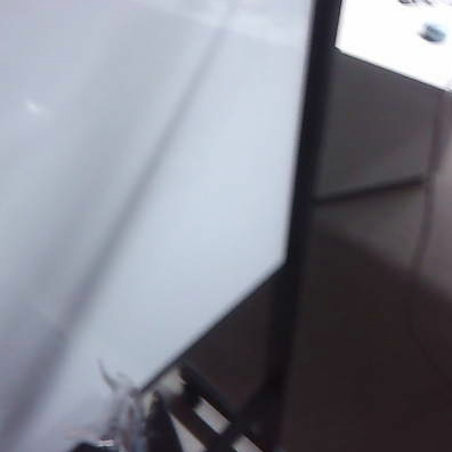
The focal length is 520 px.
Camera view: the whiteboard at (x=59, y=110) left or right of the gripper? Left.
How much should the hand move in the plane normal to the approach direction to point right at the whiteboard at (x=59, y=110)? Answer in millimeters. Left by 81 millimeters, down by 33 millimeters.
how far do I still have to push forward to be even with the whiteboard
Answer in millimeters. About 264 millimeters.
